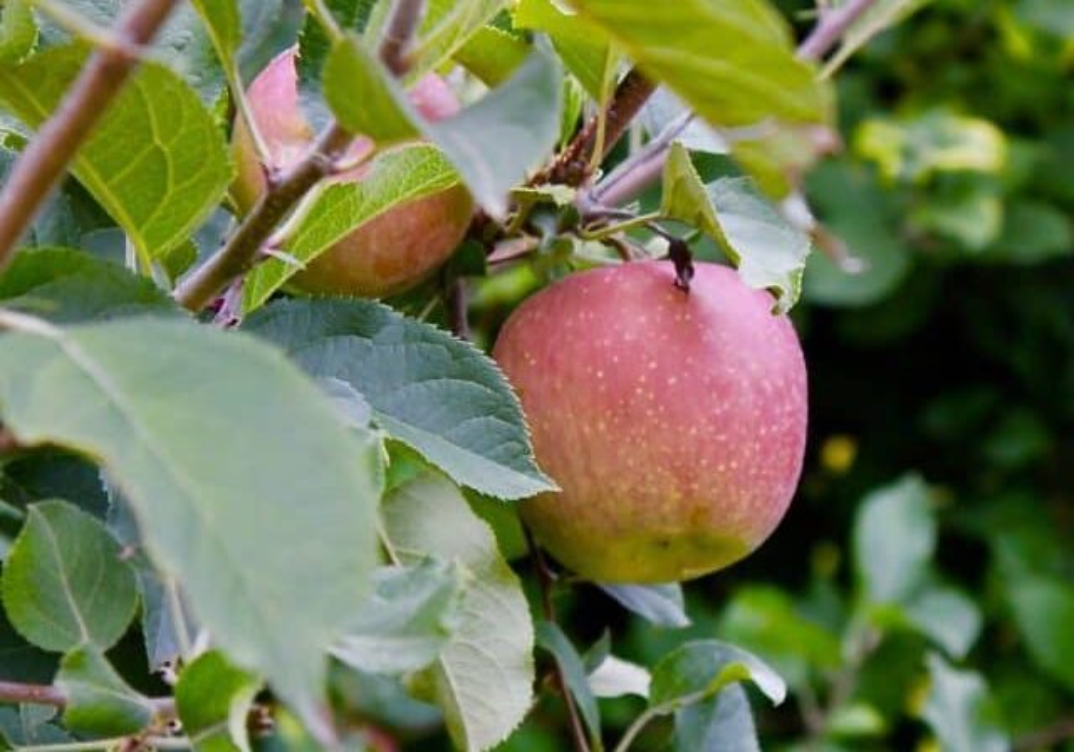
Q1. Range to the surface at (593, 355), in m? Return JSON.
A1. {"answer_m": 0.728}

Q2. Given the brown stem at (262, 220) and the apple at (658, 420), return the one farther from the camera. Return JSON.
A2. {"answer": "apple"}

Q3. distance the apple at (658, 420) and the brown stem at (262, 220)
Report lengths in m. Return JSON.
A3. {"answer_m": 0.167}

Q4. Measure the straight-line distance from the green leaf at (417, 386) to the surface at (635, 534). Report lengths in m. Return JSON.
A4. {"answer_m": 0.091}

Q5. Which is more close to camera, the green leaf at (417, 386) or the surface at (170, 96)? Return JSON.
A5. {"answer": "surface at (170, 96)"}

Q6. distance from the surface at (170, 96) to the surface at (593, 355), in m? Return JSON.
A6. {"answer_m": 0.185}

Q7. What's the camera depth reading for the surface at (635, 534), in m? Return JSON.
A7. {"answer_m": 0.725}

